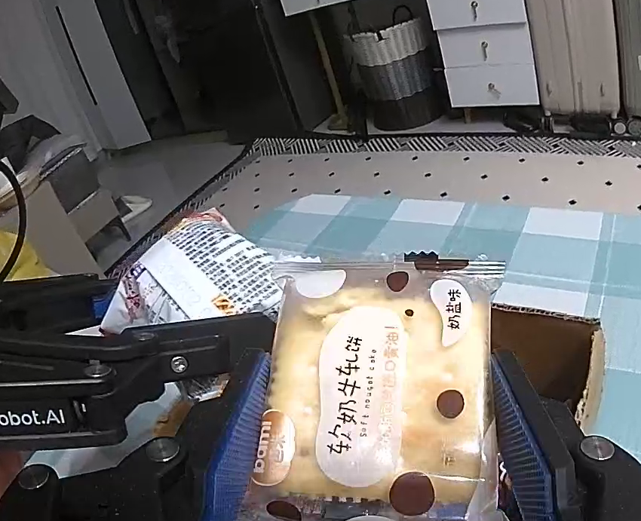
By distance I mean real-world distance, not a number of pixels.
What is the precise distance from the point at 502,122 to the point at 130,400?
1979mm

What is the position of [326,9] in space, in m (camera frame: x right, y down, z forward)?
(-0.001, -1.186, 1.970)

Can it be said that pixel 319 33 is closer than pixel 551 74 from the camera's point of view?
No

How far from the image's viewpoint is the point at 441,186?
157.1 cm

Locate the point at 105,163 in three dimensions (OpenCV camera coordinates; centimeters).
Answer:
(-174.9, -75.1, 338.8)

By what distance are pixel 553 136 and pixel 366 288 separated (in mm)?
1788

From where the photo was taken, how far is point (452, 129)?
1904 millimetres

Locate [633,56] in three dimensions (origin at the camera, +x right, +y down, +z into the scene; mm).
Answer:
(1091, -729, 1253)

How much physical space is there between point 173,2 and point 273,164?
1220mm

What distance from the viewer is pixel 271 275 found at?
0.16 meters

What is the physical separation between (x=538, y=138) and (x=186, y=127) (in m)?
2.23

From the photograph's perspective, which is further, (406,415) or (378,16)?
(378,16)

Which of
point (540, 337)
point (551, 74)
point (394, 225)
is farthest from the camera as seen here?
point (551, 74)

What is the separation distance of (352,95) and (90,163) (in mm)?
1319

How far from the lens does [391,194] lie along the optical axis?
5.317 ft

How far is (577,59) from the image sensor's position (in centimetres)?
139.9

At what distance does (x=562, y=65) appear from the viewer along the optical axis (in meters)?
1.45

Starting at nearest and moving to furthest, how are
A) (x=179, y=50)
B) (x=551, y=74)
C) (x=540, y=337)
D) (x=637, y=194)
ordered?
(x=540, y=337), (x=637, y=194), (x=551, y=74), (x=179, y=50)

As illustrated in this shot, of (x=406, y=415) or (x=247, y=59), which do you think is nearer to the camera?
(x=406, y=415)

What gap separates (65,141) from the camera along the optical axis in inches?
71.14

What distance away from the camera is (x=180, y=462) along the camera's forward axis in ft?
0.25

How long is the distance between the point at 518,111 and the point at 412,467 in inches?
75.27

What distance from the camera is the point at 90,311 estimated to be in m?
0.18
